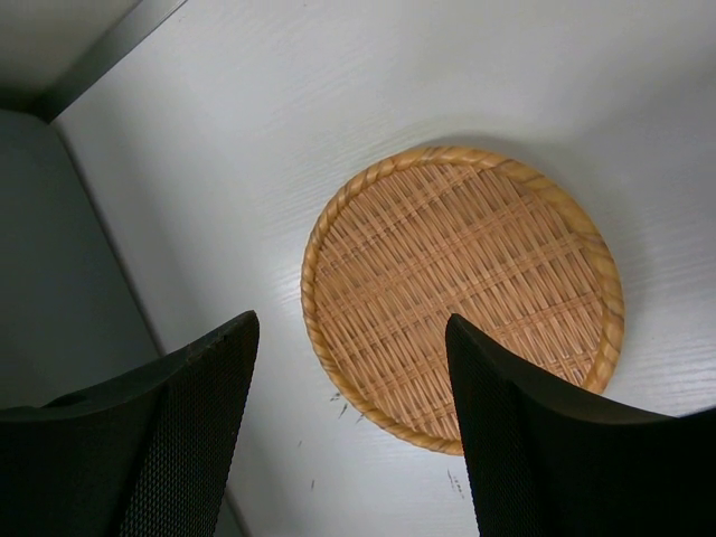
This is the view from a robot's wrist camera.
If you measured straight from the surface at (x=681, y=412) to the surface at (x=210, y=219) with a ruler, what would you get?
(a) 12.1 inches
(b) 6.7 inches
a
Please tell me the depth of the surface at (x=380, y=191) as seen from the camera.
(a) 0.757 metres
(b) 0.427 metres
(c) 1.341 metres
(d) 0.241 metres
d
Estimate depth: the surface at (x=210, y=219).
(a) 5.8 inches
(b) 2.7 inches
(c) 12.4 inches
c
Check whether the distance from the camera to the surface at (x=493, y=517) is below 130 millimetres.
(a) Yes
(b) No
a
